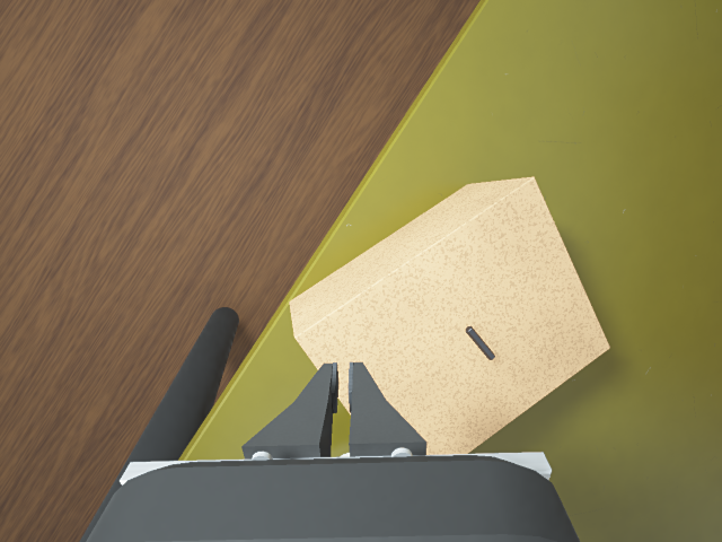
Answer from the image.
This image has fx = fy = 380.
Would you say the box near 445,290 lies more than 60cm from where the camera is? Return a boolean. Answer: false
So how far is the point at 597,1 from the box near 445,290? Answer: 33.1cm
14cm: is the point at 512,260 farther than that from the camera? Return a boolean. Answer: true
